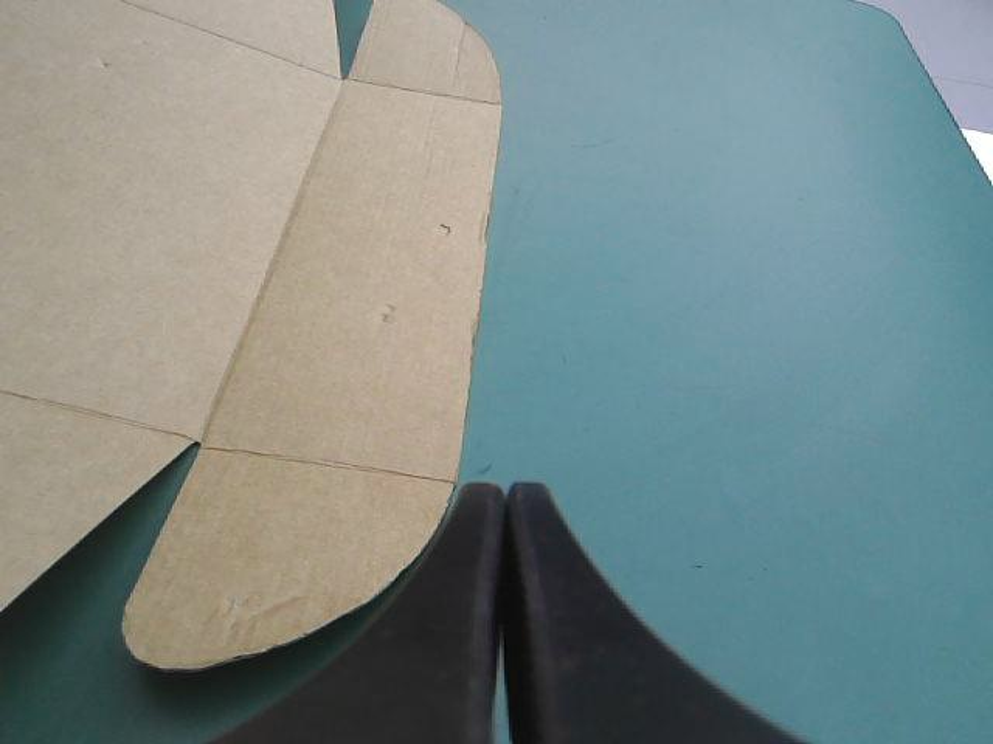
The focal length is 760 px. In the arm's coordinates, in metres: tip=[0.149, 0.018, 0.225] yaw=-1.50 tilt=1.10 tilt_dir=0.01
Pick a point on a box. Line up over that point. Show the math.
Box: pixel (297, 557)
Where the gripper would land: below the image
Offset right in the image ≈ -0.053 m
Offset up in the image ≈ 0.063 m
Image right, in the arm's axes = (cos(yaw), sin(yaw)) = (cos(-1.50), sin(-1.50)) = (0.071, -0.997)
Image up, in the arm's axes = (-sin(yaw), cos(yaw)) = (0.997, 0.071)
Move = offset right × image right + offset up × image up = -0.053 × (0.071, -0.997) + 0.063 × (0.997, 0.071) = (0.059, 0.057) m
Goal = tip + move = (0.149, 0.018) + (0.059, 0.057) = (0.208, 0.075) m
Length of the move = √(0.059² + 0.057²) = 0.082 m
Lined up to begin with (within 0.02 m)? 0.082 ≥ 0.02, so no
